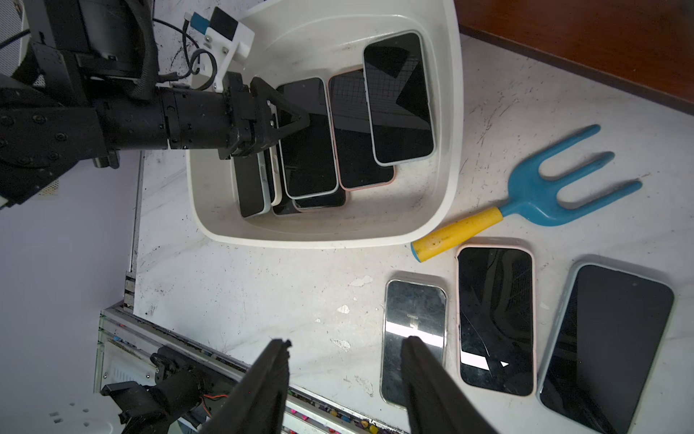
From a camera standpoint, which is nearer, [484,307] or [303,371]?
[484,307]

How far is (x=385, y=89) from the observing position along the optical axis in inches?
12.30

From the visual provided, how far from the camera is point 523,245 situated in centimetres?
26.7

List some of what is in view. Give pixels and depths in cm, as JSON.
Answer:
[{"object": "pale grey-blue-cased phone", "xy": [308, 151], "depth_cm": 35.1}, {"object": "yellow handle", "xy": [458, 234], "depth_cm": 27.6}]

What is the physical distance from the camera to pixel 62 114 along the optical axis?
0.18 metres

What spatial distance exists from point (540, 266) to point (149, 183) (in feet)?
2.24

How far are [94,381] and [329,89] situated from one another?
0.78 m

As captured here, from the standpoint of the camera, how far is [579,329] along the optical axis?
24.0 cm

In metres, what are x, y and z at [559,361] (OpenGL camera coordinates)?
(0.220, -0.139, -0.246)

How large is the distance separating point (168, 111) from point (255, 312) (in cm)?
29.6

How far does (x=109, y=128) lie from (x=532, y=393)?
1.549 ft

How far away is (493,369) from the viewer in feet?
0.87

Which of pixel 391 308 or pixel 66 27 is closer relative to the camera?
pixel 66 27

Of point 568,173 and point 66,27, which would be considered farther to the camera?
point 568,173

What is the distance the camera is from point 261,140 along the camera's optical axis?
27.9 cm

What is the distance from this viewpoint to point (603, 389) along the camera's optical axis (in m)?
0.23

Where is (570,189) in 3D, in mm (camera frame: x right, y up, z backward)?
(237, 23, -252)

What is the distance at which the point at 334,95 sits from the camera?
344 millimetres
